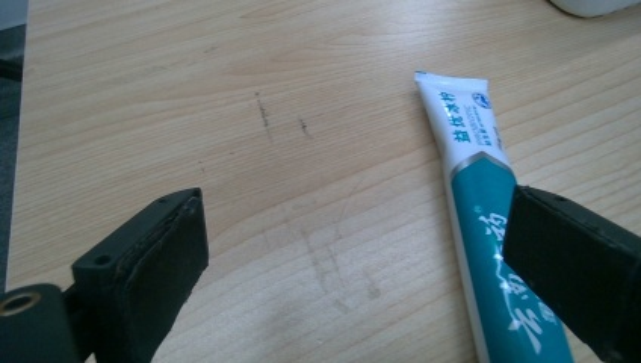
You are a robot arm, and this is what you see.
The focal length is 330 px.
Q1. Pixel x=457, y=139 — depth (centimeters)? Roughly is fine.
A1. Pixel x=457, y=139 sits about 16 centimeters away.

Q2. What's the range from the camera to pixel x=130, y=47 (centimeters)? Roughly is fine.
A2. 24 centimeters or so.

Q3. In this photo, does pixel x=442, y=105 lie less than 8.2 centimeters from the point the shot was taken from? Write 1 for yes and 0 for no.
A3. 0

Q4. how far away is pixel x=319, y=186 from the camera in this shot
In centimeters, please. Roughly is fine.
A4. Pixel x=319, y=186 sits about 18 centimeters away.

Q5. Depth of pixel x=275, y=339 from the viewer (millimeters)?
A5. 144 millimeters, roughly.

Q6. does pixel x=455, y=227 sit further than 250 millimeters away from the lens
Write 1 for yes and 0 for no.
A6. 0

